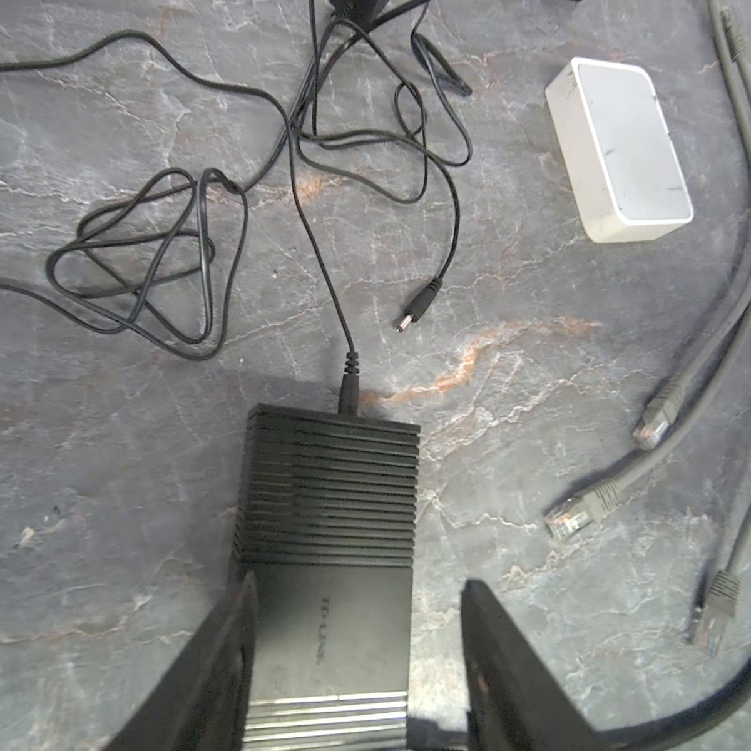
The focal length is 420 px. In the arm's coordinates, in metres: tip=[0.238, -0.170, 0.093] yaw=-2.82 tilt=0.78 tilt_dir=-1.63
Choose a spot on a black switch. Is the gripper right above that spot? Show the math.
Black switch: pixel (328, 494)
Going straight down, the gripper lands at: (287, 568)
Offset right in the image ≈ 0.014 m
Offset up in the image ≈ 0.023 m
Image right, in the arm's axes = (cos(yaw), sin(yaw)) = (cos(-2.82), sin(-2.82)) = (-0.949, -0.316)
Image up, in the arm's axes = (-sin(yaw), cos(yaw)) = (0.316, -0.949)
Move = offset right · image right + offset up · image up = 0.014 · (-0.949, -0.316) + 0.023 · (0.316, -0.949) = (-0.006, -0.026) m
New position = tip + move = (0.238, -0.170) + (-0.006, -0.026) = (0.232, -0.196) m
Distance to move = √((-0.006)² + (-0.026)²) = 0.027 m
Lined up (within 0.02 m)? 0.027 ≥ 0.02, so no
